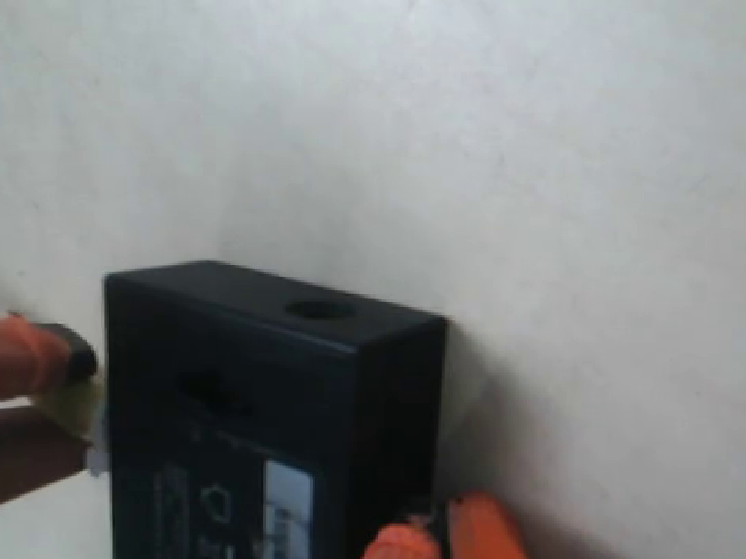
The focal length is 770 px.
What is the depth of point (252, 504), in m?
0.111
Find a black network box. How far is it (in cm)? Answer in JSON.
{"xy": [274, 400], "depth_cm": 10.5}
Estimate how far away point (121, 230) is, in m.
0.154
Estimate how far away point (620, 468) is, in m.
0.107
